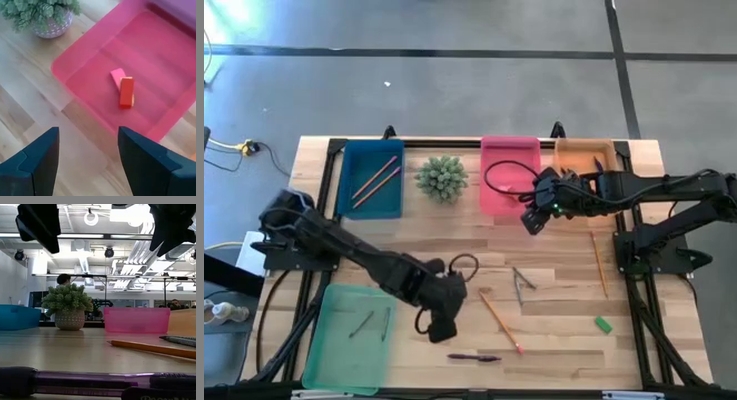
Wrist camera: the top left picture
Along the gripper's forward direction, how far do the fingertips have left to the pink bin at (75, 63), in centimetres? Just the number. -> 24.3
